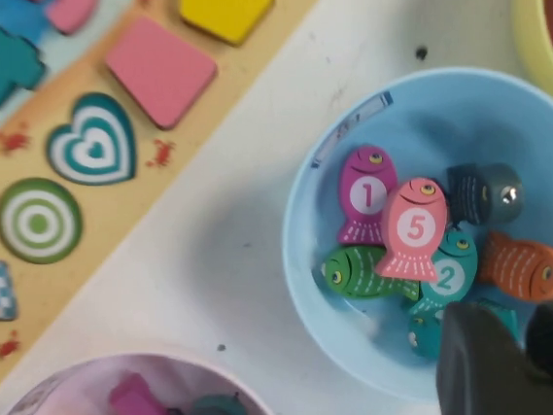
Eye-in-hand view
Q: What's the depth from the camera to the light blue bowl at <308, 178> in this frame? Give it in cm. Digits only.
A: 21.5
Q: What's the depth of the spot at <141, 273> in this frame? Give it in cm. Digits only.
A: 25.0
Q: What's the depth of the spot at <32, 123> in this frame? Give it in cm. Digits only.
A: 23.8
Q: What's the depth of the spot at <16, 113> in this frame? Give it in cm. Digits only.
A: 23.7
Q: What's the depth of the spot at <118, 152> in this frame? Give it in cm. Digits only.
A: 24.2
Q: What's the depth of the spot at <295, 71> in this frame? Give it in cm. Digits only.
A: 24.1
